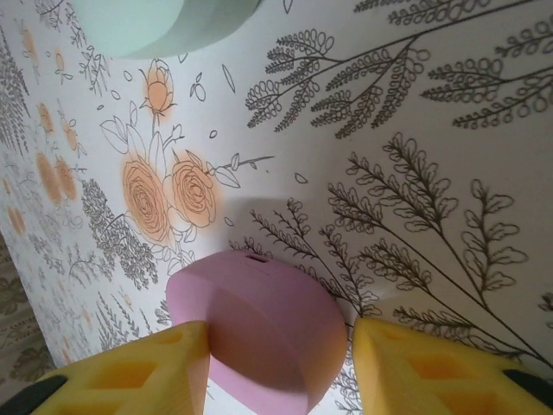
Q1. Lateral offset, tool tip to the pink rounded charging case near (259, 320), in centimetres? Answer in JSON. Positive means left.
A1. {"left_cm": 0.6}

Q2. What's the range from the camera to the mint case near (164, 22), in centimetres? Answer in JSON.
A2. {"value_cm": 7.0}

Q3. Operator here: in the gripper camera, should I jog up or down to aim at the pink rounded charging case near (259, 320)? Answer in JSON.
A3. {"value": "up"}

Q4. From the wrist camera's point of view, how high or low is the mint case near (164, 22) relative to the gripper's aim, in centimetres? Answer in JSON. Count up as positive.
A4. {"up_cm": 7.7}

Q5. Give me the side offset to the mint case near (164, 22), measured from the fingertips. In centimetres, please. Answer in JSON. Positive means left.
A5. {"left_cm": 2.5}

